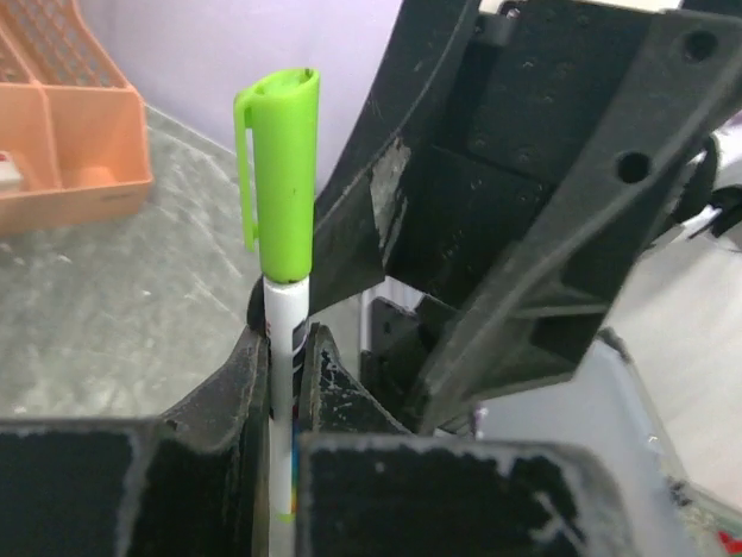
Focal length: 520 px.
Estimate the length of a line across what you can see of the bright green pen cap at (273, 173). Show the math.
Real size: about 4.0 cm
Endpoints: (269, 278), (278, 71)
Size in the image = sqrt((278 - 269)^2 + (278 - 71)^2) = 207 px
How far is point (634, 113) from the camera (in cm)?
12.4
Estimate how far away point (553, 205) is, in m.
0.121
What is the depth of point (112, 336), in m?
0.381
